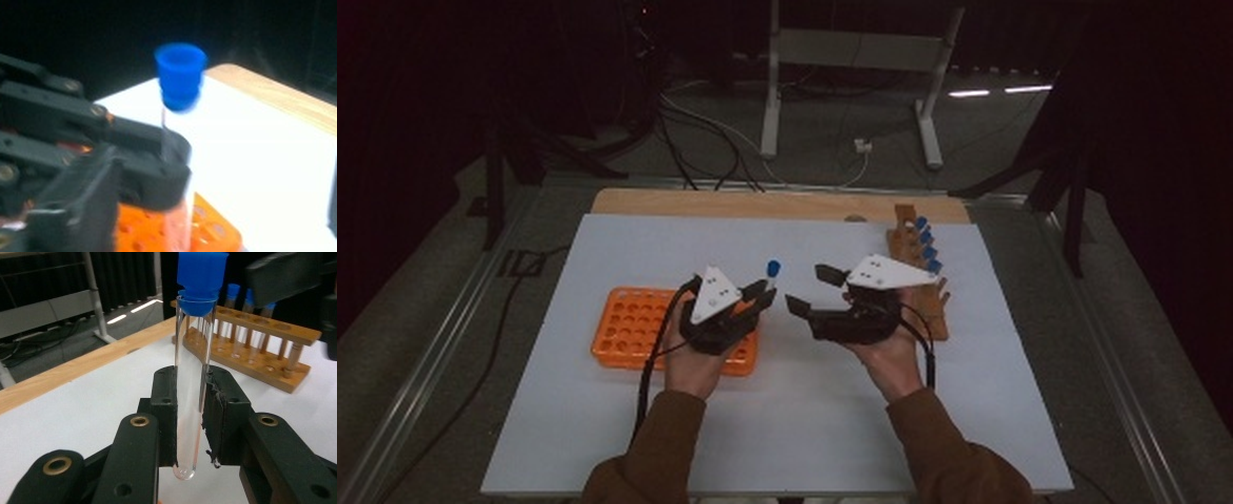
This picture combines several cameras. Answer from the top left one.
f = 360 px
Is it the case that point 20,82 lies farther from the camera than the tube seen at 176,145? yes
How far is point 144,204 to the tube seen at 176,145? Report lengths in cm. 2.9 cm
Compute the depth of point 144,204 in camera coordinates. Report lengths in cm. It's about 14.5 cm away.
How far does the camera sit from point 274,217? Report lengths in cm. Depth: 32.1 cm.
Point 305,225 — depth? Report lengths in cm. Looks like 30.9 cm.
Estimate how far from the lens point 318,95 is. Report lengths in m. It's 1.538 m away.
